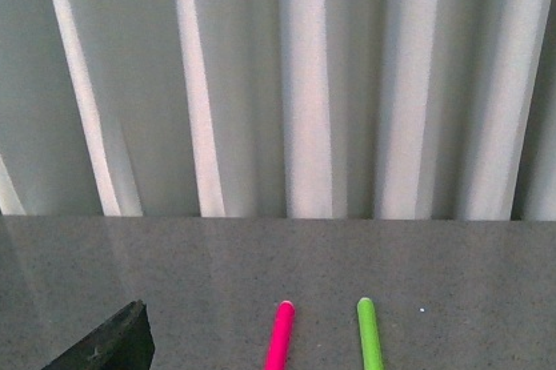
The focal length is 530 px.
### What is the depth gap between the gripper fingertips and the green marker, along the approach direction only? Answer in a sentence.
Counting only the direction the gripper points, the green marker is ahead of the jaw tips by 22.9 centimetres.

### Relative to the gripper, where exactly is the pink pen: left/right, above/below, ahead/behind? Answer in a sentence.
In gripper coordinates, the offset from the fingertips to the pink pen is 4.2 centimetres to the left, 26.3 centimetres down and 23.7 centimetres forward.

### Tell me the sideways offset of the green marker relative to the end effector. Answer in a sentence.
The left/right gap between the gripper fingers and the green marker measures 3.8 centimetres to the right.

